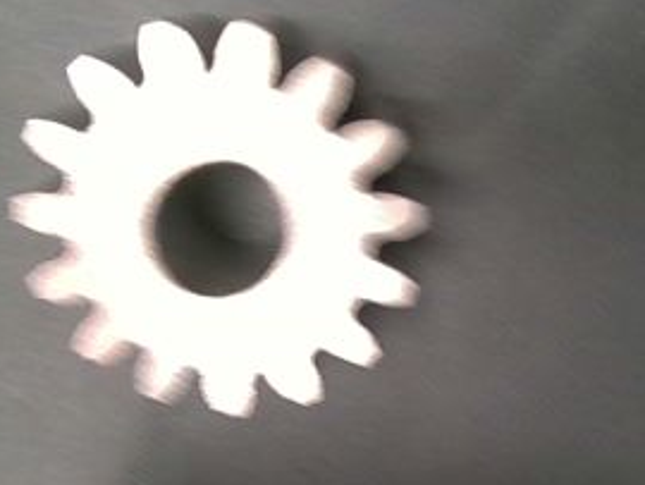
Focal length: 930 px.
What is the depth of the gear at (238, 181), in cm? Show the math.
Physical size ~ 3.6 cm
Endpoints: (136, 349), (315, 58)
Size in the image = sqrt((315 - 136)**2 + (349 - 58)**2) = 342 px
Depth = focal length * physical size / size in the image = 930 * 3.6 / 342 = 9.8 cm
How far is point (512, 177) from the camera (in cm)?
11.6
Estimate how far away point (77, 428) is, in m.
0.128
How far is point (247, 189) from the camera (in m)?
0.117
